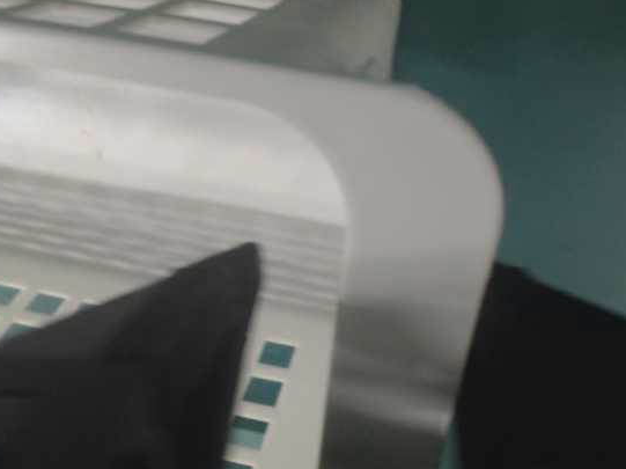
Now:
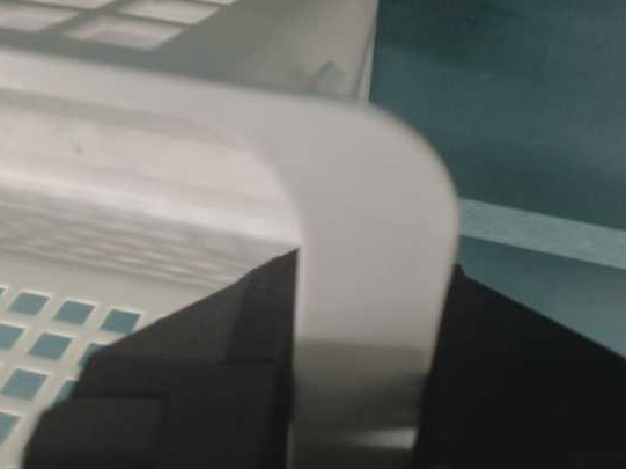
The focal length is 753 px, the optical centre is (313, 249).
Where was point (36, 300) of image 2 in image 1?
out of view
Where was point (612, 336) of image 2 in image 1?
out of view
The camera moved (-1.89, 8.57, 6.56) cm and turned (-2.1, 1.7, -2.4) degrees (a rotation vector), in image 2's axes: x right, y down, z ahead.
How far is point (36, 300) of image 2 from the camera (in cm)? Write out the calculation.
In image 1: out of view, so can't triangulate
Estimated depth ≈ 24.3 cm
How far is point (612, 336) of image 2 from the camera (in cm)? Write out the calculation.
In image 1: out of view, so can't triangulate
Estimated depth ≈ 22.8 cm
